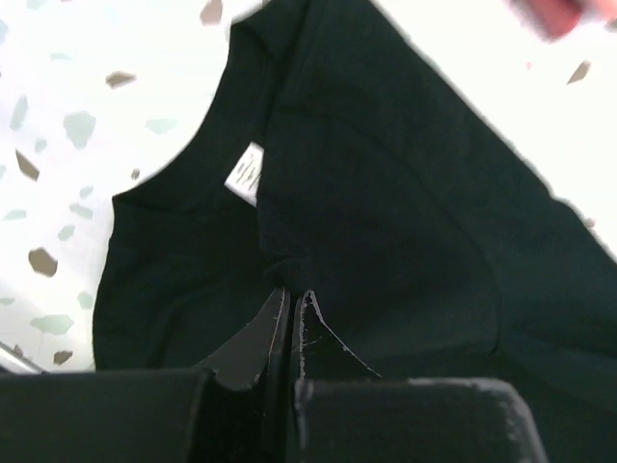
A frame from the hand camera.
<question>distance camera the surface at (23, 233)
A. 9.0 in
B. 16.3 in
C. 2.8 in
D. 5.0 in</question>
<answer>A</answer>
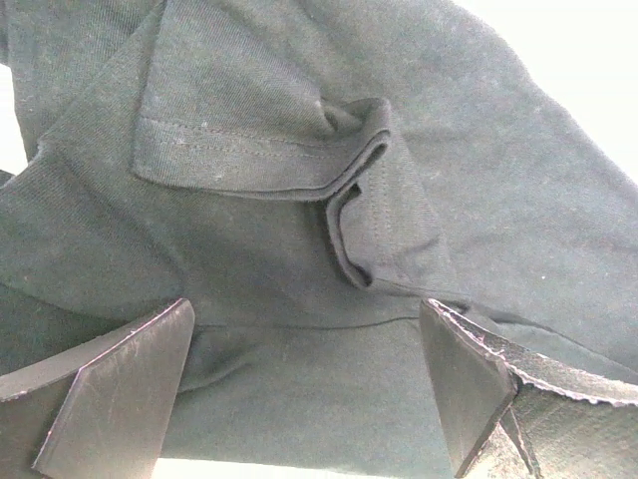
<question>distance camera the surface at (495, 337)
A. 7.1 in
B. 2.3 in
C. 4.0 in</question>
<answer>C</answer>
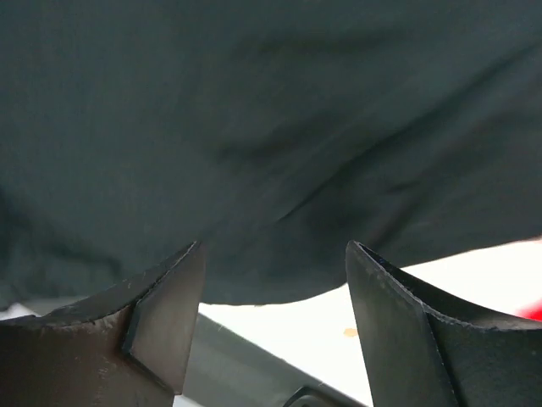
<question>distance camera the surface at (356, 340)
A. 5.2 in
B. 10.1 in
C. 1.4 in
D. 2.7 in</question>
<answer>B</answer>
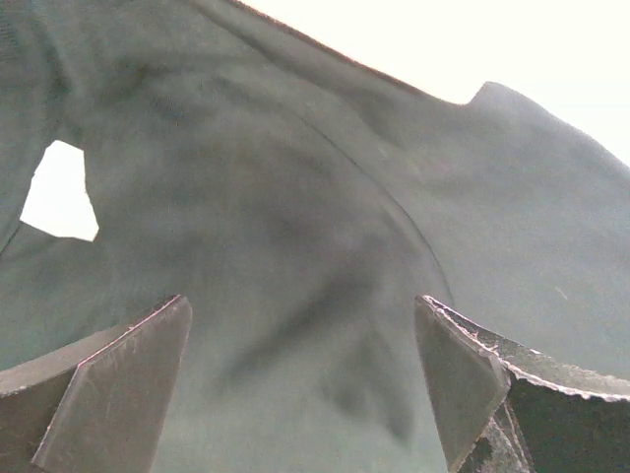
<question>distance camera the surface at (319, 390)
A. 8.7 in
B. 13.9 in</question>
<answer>A</answer>
